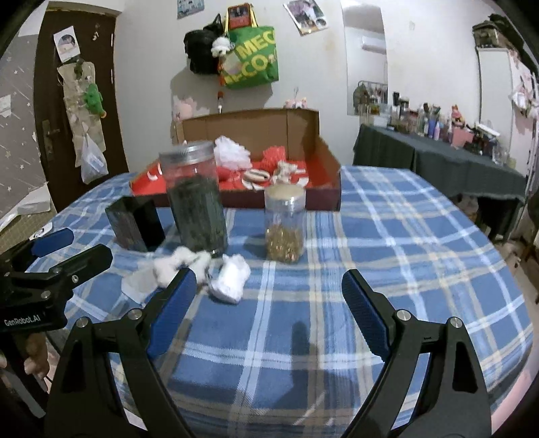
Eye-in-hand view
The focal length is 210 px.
[request] Pulled directly away from the camera, would the white pouch at pixel (92, 163) lead the way ahead of the small jar at pixel (283, 199)?
A) no
B) yes
[reply] B
[request] Which wording, closer to or farther from, turns 'the white pouch at pixel (92, 163) is ___ the lens than the small jar at pixel (283, 199)' into an incorrect statement?
A) closer to
B) farther from
[reply] A
[request] If you covered the left half of this photo with your hand, would most of the white pouch at pixel (92, 163) still be visible?
A) yes
B) no
[reply] B
